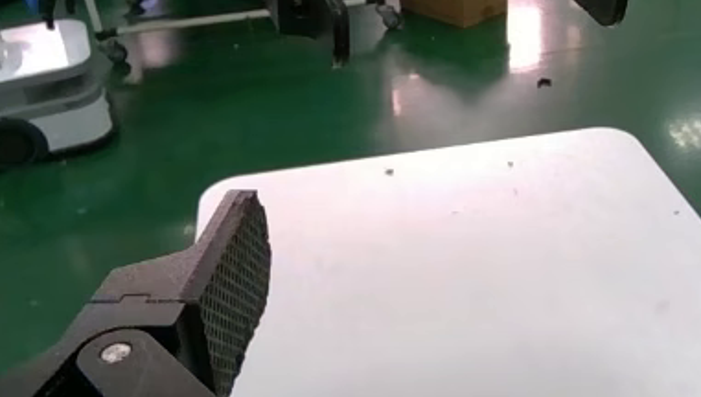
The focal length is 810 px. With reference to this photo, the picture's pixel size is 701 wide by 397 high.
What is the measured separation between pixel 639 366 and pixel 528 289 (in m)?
0.14

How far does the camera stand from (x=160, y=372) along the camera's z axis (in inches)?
3.98

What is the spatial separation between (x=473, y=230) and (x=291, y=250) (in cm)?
20.2

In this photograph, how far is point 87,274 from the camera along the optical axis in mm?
1832

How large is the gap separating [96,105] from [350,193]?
146.2 centimetres

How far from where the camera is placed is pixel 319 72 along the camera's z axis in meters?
2.50

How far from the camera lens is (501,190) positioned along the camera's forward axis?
3.130 feet

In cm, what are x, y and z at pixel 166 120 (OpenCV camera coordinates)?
(-51.2, -22.5, 237.3)

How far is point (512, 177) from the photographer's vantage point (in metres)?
0.97

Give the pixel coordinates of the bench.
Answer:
(512,309)

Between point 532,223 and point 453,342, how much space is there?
0.667ft

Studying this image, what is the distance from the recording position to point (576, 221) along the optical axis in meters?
0.88

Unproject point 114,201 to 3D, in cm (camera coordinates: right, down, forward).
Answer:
(-56.6, 0.4, 206.9)

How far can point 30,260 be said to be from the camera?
1913 mm

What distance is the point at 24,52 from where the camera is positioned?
2253mm
